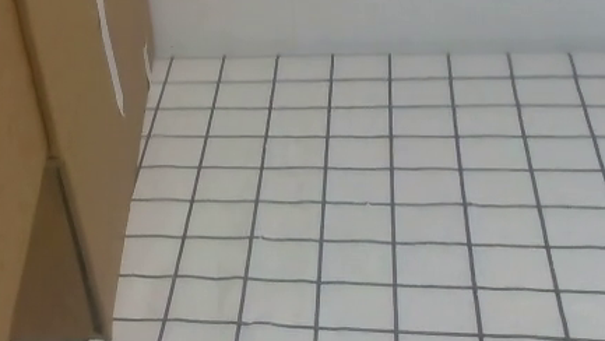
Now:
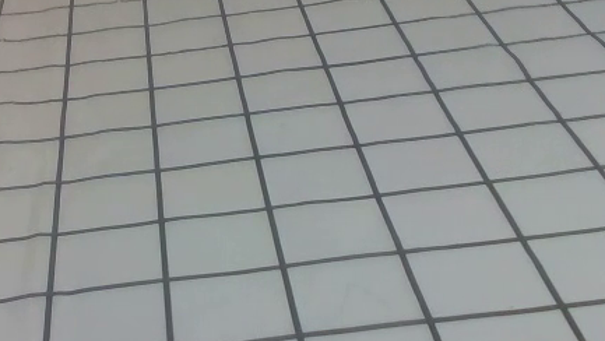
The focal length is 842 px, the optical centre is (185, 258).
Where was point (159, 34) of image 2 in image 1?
[406, 258]
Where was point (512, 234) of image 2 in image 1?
out of view
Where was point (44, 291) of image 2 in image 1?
out of view
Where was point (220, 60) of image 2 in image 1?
[464, 308]
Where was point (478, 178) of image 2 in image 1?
out of view
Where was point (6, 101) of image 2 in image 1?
[264, 319]
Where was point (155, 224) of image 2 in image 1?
out of view
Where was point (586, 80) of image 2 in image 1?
out of view
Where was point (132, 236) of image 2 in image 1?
out of view
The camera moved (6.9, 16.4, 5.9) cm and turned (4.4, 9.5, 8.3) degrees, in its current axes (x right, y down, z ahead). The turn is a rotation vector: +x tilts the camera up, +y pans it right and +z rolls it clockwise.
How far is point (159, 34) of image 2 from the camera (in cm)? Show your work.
Match in image 1: (406, 258)
Lens distortion: small
With the camera's turn undone = (406, 258) rotated by (-4.4, -9.5, -8.3) degrees = (265, 301)
Shift in y = 301 - 34 = 267 px
Pixels from centre = 301 - 258 = 43 px
Depth = (focal length · move down - pixels from centre · move ahead) / shift = (842 · 16.4 - 43 · 5.9) / 267 = (13808.8 - 253.7) / 267 = 13555.1 / 267 = 50.8 cm
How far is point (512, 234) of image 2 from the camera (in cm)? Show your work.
Match in image 1: out of view, so can't triangulate
Depth by eye ≈ 34.2 cm
